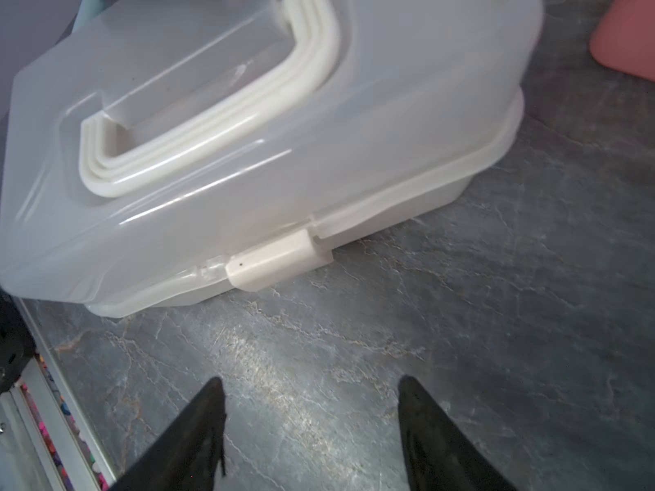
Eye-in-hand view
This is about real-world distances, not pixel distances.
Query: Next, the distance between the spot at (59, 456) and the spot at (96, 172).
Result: 0.29 meters.
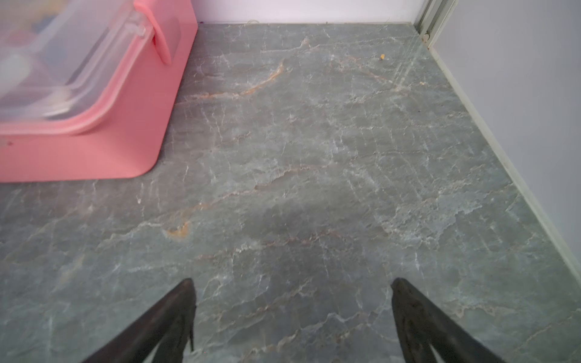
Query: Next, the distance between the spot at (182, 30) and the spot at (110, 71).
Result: 0.15 meters.
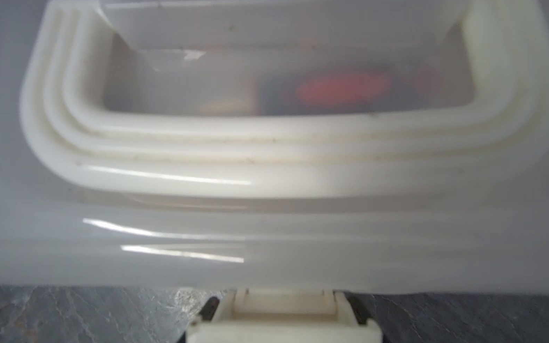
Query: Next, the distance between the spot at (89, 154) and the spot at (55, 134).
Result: 0.01 meters.
